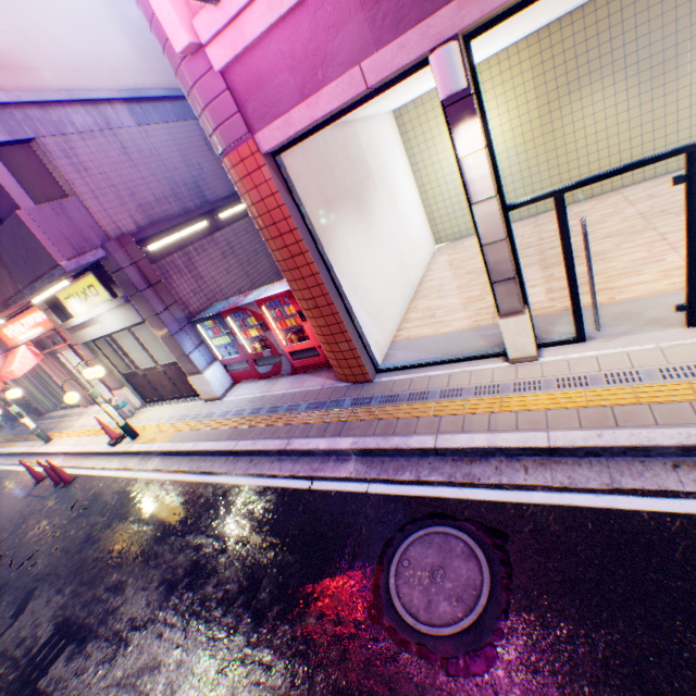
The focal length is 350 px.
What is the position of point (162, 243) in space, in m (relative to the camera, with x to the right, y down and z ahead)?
(-4.54, -2.57, 8.52)

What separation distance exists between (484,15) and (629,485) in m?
4.93

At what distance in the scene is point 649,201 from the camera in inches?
326

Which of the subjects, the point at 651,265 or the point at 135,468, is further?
the point at 135,468

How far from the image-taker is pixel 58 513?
26.9 feet

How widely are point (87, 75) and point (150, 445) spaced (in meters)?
8.58

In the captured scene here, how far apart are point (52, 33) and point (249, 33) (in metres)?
6.55

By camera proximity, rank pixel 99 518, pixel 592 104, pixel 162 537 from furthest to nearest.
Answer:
pixel 592 104, pixel 99 518, pixel 162 537

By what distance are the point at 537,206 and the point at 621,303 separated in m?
6.28

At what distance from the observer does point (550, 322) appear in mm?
5996

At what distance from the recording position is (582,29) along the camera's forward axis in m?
8.25

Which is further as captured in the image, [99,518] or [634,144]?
[634,144]

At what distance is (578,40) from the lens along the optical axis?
8375 mm

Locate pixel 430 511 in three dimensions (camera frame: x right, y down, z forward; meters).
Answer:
(1.00, 1.99, 4.23)

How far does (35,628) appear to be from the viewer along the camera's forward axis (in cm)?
541

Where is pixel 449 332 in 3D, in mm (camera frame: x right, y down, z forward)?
(2092, -324, 7160)

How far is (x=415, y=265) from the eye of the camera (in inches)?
401

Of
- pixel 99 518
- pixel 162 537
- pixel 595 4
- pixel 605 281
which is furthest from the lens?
pixel 595 4

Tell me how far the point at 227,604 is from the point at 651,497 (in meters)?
4.88

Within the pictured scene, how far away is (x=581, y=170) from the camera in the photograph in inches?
383

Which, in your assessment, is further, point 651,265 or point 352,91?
point 651,265

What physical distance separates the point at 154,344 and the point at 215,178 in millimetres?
5911

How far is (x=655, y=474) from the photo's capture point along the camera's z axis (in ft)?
11.5
